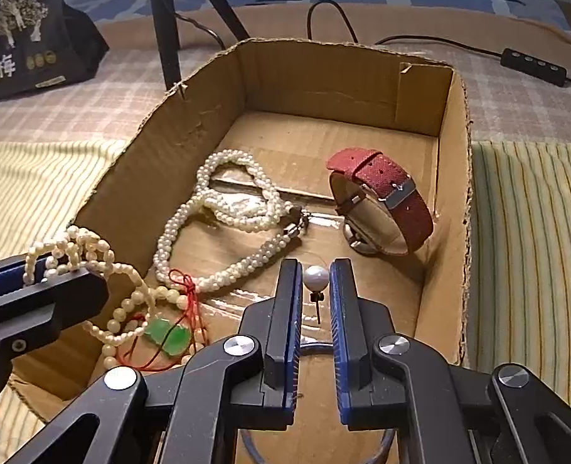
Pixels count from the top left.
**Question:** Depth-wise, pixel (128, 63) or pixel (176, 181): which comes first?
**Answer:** Pixel (176, 181)

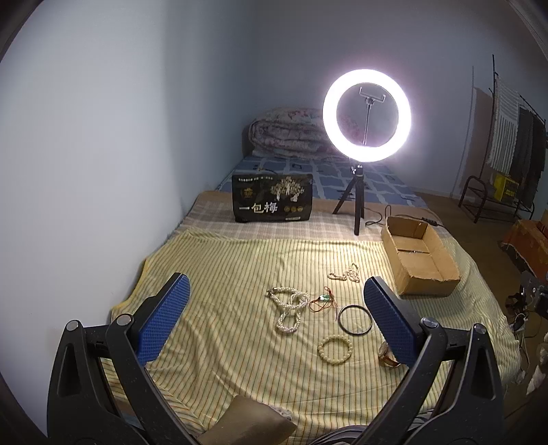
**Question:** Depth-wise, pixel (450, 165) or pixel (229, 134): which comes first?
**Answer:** Pixel (229, 134)

